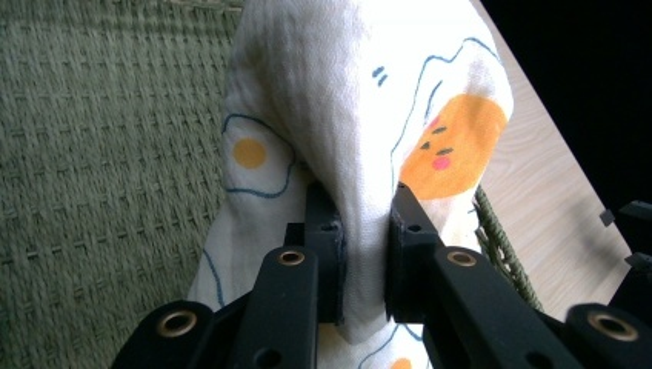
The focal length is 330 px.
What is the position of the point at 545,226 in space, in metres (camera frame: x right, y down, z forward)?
(0.307, 0.059, 0.465)

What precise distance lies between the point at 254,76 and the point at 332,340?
80 millimetres

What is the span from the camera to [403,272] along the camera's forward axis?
0.079 meters

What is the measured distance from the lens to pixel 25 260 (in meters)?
0.181

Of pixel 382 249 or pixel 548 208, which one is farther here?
pixel 548 208

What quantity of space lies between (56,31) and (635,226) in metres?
0.859

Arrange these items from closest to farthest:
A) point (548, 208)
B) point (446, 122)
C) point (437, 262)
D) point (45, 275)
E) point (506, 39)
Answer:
1. point (437, 262)
2. point (446, 122)
3. point (45, 275)
4. point (548, 208)
5. point (506, 39)

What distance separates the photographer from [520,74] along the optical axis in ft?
2.034

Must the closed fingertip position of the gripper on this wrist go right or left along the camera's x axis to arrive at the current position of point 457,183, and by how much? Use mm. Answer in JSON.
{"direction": "right", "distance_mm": 38}

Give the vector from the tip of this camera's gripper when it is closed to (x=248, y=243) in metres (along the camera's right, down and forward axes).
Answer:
(-0.036, 0.013, 0.001)

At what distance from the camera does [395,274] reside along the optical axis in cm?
8.1

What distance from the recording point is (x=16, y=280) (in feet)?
0.582

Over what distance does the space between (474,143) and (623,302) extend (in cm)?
57.4

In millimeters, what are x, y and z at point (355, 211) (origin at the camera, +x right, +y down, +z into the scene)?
(8, 7, 87)

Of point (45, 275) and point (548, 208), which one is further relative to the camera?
point (548, 208)

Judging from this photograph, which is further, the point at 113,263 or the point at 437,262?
the point at 113,263

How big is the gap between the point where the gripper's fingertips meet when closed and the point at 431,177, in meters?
0.030

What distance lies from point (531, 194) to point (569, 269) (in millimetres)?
112

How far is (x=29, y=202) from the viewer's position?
194 millimetres

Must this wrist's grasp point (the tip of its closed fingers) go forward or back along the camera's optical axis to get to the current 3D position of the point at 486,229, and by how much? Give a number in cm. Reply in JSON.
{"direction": "forward", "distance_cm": 10.2}

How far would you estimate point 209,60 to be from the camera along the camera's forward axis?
0.291m

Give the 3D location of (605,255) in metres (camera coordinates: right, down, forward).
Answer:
(0.438, 0.112, 0.520)

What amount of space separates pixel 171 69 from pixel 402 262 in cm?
26.3

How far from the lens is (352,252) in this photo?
89 mm

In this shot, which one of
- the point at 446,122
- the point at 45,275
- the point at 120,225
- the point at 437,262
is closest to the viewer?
the point at 437,262

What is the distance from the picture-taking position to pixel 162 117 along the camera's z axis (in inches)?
9.89

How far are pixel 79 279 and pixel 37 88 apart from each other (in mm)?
130
